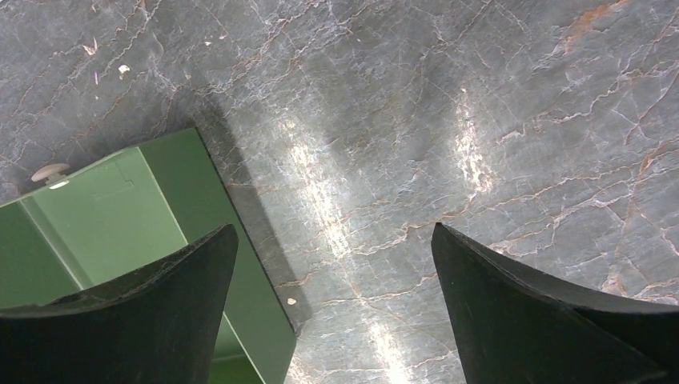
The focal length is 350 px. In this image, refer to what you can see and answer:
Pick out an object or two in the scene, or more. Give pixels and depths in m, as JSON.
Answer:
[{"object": "table", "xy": [448, 120], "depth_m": 0.205}]

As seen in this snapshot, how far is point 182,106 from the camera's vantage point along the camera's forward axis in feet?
0.753

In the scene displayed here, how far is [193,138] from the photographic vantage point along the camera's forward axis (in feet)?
0.733

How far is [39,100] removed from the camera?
246 millimetres

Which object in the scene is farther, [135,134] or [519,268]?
[135,134]

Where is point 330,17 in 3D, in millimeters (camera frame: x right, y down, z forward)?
(-4, -100, 195)

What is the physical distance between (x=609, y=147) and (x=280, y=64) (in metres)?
0.198

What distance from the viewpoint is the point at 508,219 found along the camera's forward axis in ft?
0.723

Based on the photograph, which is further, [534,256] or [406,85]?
[534,256]

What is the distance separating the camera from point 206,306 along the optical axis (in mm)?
114

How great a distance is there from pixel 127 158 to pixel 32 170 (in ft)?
0.301

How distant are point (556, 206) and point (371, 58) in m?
0.145

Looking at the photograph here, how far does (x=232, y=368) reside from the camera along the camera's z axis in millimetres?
292

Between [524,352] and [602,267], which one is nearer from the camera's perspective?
[524,352]

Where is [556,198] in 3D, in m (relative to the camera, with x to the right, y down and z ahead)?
(0.134, 0.003, 0.210)

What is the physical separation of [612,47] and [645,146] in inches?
2.35

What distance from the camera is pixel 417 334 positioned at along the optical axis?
0.265 metres

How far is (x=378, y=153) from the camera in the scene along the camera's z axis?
0.718 ft
